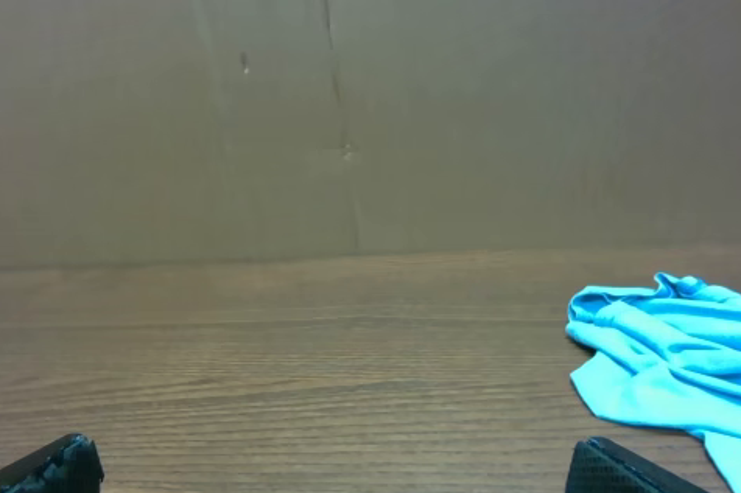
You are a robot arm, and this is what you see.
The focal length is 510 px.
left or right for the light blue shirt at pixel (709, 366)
right

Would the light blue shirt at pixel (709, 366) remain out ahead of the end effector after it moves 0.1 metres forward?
Yes.

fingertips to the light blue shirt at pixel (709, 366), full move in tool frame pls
Right: 0.261 metres, down: 0.130 metres, forward: 0.222 metres.

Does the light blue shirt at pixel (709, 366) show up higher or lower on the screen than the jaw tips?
Higher.

